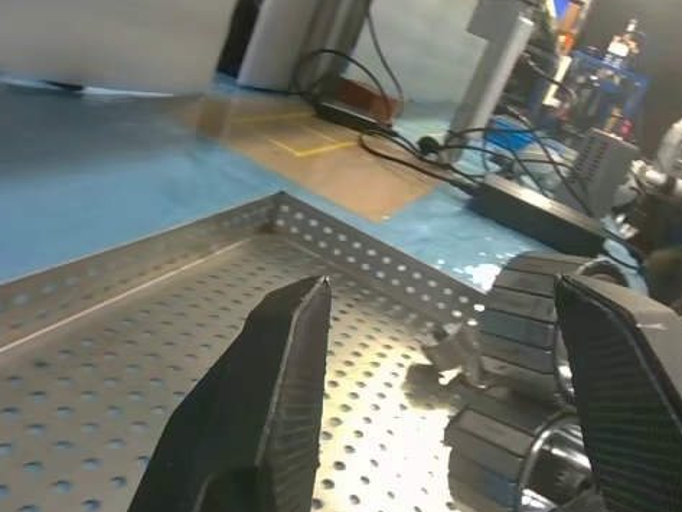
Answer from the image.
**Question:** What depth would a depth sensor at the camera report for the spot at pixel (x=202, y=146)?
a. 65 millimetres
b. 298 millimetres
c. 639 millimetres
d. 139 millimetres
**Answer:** c

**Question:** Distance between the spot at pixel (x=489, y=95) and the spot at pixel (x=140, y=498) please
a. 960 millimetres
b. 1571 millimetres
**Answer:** a

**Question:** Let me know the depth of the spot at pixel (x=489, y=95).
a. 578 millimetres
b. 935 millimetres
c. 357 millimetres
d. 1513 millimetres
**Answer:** b

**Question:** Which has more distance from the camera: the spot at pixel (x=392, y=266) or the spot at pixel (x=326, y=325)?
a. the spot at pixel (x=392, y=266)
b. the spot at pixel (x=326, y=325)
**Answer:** a

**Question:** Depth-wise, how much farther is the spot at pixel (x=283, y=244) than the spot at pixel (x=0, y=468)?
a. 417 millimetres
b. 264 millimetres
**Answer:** b

